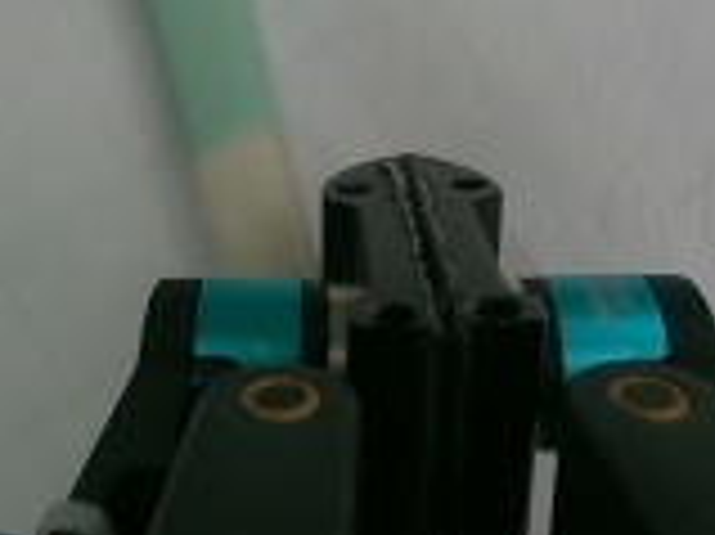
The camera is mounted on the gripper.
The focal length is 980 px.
Question: What distance separates the surface at (78, 42) from the camera?
Answer: 0.12 m

Question: If I'm looking through this camera, how far away is the surface at (200, 240)?
Answer: 0.12 m

Question: Which is nearest the camera out of the surface at (618, 447) and the surface at (577, 222)?
Answer: The surface at (618, 447)

